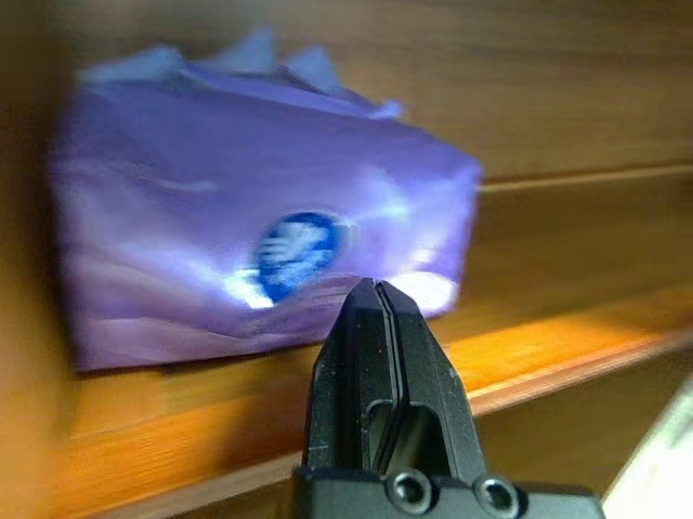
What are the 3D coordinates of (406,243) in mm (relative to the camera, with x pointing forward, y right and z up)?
(133, 19, 5)

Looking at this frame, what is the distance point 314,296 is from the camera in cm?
12.5

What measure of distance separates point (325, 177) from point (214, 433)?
73mm

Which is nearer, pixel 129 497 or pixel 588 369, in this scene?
pixel 129 497

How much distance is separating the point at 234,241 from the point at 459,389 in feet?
0.216

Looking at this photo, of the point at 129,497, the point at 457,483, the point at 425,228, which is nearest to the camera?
the point at 457,483

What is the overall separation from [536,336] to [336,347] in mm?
112

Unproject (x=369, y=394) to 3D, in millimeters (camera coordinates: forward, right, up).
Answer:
(70, 4, -22)

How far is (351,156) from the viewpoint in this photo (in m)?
0.119

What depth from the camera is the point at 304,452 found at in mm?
67

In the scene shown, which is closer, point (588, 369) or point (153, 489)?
point (153, 489)

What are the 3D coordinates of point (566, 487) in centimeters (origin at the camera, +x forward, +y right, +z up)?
(6.5, 3.4, -3.5)

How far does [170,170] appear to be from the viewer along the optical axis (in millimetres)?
104

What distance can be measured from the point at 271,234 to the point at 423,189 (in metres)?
0.048

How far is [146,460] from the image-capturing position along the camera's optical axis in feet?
0.328

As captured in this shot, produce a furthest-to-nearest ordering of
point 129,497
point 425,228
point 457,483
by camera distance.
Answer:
point 425,228, point 129,497, point 457,483

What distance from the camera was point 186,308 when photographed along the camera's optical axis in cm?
11.2

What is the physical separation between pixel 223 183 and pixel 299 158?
0.069ft

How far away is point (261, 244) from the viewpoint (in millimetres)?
113

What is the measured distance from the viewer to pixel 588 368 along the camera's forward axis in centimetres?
15.8

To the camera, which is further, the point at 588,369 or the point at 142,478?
the point at 588,369

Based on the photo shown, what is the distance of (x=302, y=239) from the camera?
11.7cm
